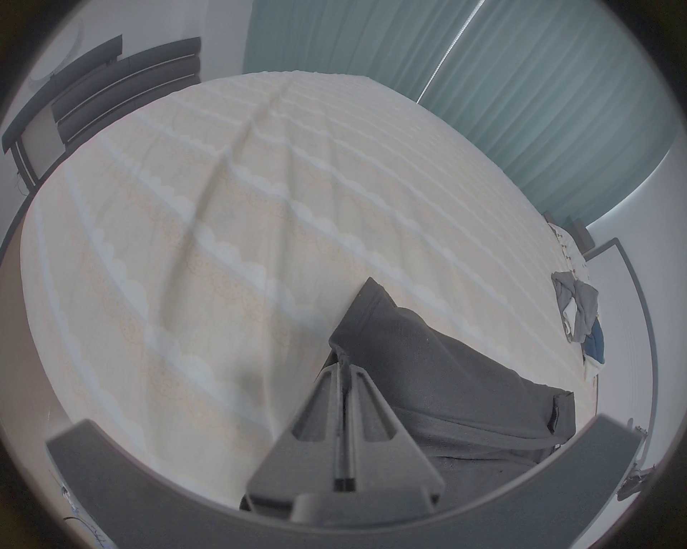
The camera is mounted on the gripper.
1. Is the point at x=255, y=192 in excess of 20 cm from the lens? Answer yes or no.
no
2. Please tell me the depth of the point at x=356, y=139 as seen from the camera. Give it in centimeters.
26 cm
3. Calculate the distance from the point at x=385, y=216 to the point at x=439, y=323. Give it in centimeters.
13 cm
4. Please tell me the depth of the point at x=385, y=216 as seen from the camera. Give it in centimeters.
20 cm
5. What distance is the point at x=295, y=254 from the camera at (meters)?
0.14 m
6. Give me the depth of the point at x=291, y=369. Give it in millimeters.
110 mm
